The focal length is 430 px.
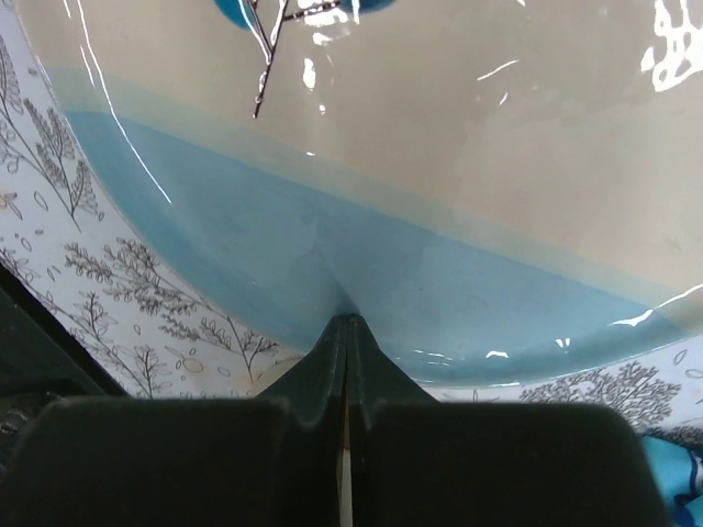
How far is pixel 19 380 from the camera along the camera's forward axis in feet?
0.70

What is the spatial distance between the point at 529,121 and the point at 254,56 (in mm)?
70

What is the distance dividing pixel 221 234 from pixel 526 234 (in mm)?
95

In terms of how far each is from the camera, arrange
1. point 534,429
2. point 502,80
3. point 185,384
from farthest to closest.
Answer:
1. point 185,384
2. point 502,80
3. point 534,429

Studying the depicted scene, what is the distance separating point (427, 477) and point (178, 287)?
147mm

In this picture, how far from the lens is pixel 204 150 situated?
123 millimetres

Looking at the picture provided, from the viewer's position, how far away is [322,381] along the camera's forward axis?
0.09m

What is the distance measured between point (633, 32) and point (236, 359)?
0.17 m

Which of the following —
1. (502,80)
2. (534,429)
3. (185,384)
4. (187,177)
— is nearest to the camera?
(534,429)

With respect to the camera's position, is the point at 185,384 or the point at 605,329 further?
the point at 185,384

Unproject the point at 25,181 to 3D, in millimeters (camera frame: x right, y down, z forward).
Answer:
(-105, -28, 138)

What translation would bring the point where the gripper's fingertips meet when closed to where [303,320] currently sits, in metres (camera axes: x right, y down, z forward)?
(-0.017, 0.000, 0.012)

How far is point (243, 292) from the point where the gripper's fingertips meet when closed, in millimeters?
40

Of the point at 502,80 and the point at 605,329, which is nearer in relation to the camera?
the point at 502,80

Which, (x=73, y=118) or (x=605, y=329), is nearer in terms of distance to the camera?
(x=73, y=118)

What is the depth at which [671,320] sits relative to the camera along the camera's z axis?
143 millimetres

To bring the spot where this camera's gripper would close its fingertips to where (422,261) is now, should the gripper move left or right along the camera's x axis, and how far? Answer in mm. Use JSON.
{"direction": "right", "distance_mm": 24}

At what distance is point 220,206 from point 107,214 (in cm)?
4.1

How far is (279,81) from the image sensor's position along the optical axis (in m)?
0.11

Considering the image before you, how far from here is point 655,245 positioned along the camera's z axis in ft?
0.41

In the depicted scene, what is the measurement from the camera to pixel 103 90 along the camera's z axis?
115mm

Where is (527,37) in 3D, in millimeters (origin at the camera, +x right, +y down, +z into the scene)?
(40, -52, 96)

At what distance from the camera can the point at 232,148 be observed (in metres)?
0.12

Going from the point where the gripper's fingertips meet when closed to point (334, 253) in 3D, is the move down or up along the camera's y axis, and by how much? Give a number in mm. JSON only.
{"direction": "up", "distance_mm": 24}

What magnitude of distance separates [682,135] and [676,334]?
75mm

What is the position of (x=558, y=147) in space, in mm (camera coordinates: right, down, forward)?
(53, -31, 111)

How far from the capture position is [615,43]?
9.5 cm
